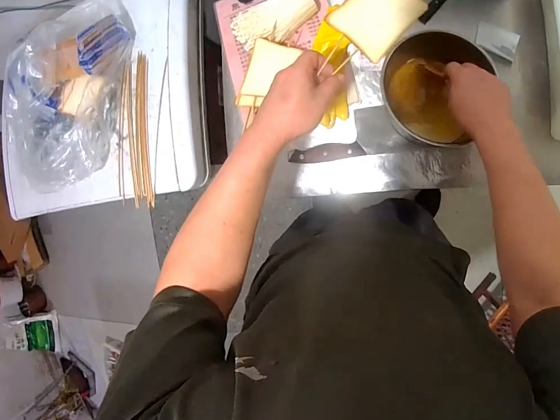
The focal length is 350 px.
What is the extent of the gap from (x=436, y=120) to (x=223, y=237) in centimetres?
39.8

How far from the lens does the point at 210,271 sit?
0.352 meters

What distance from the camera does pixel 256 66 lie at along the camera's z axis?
551 mm

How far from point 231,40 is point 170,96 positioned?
0.507 feet

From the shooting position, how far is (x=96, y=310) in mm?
1883

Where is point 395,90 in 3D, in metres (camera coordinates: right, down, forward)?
(0.188, -0.205, 0.543)

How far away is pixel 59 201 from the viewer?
2.397 ft

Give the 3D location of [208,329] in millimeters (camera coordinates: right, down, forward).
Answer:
(-72, 113, 321)

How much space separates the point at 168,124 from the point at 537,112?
0.677 m

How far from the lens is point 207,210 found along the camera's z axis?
0.370m

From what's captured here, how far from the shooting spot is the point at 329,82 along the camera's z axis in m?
0.389

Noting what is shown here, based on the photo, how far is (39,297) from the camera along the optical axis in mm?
1819

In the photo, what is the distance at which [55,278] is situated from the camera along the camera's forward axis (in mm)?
1844

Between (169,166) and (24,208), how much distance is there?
1.657ft

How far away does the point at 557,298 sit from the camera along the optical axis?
0.849ft

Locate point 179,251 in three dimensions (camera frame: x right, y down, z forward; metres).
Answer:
(-0.107, 0.042, 0.357)
